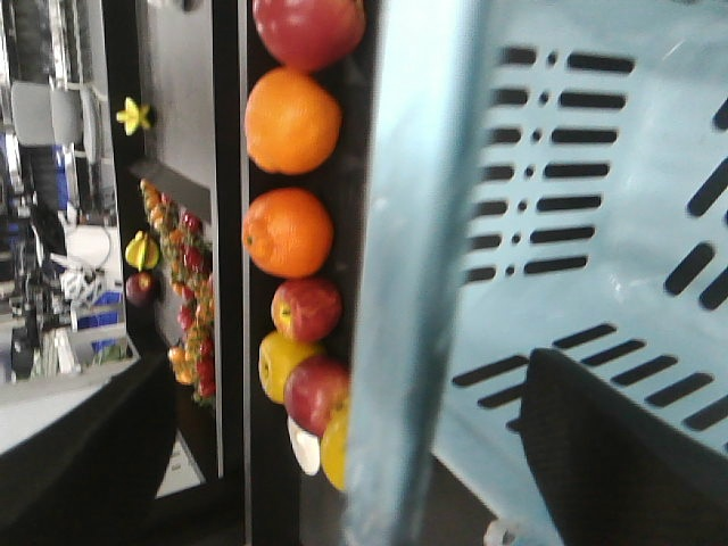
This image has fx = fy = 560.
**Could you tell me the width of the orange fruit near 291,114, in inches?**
3.4 inches

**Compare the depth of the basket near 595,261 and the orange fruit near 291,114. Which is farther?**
the orange fruit

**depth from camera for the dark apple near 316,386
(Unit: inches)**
21.1 inches

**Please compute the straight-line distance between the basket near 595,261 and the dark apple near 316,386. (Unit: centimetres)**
31.2 centimetres

